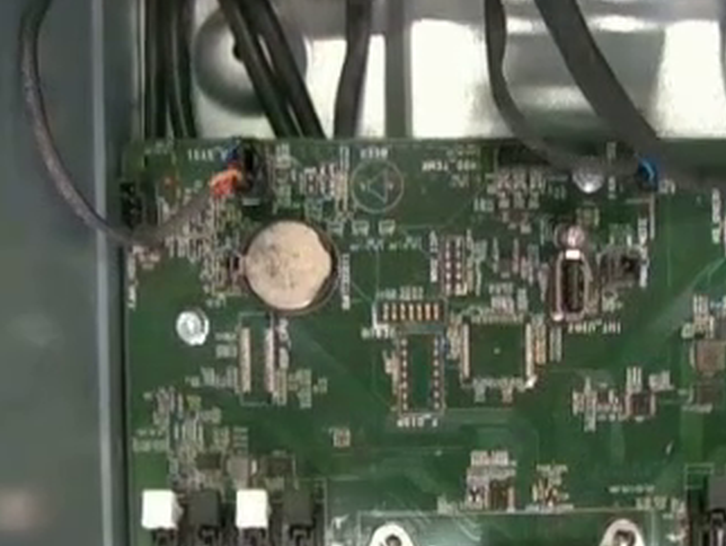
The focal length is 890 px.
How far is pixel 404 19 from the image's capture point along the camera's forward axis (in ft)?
0.769

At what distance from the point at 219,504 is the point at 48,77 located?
97mm

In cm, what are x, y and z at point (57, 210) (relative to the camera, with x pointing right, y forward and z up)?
(-6.3, 19.9, 1.3)

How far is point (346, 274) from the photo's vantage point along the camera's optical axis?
0.717 feet

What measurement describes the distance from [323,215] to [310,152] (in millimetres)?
15

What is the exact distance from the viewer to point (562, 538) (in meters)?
0.210

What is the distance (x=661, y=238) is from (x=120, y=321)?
0.434 feet

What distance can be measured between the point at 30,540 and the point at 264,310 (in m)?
0.072

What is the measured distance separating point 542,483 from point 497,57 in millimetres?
106

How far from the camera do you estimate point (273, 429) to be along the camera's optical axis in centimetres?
21.9

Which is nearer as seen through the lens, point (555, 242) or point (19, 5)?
point (19, 5)

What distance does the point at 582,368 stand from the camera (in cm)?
21.1

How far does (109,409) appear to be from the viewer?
0.217 meters

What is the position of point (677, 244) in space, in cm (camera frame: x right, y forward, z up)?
(7.7, 21.0, 0.7)

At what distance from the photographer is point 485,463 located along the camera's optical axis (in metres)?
0.213

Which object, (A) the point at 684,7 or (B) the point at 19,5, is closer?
(B) the point at 19,5

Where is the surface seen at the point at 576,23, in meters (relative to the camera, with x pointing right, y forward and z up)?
(0.036, 0.149, 0.042)

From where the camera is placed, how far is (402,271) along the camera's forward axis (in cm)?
21.7

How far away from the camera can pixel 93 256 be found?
8.48 inches

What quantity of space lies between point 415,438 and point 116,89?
0.364 feet

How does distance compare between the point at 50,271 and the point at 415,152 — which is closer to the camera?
the point at 50,271
